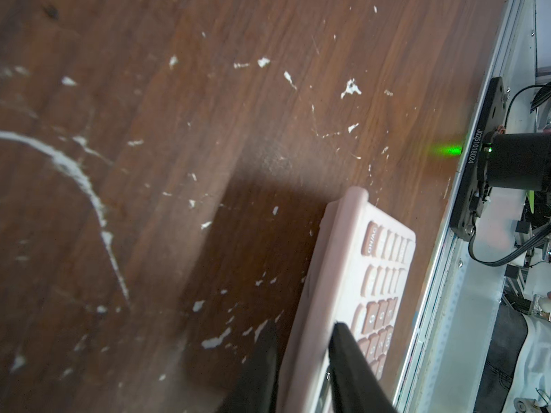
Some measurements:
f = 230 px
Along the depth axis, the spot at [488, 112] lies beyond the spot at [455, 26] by 7 centimeters.
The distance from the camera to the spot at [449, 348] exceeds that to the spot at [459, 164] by 7 centimeters.
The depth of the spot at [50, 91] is 7 centimeters.
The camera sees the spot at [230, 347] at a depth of 11 centimeters.
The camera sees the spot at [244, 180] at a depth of 10 centimeters.
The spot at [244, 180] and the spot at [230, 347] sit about 7 centimeters from each other.
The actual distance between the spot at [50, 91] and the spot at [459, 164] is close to 33 centimeters.
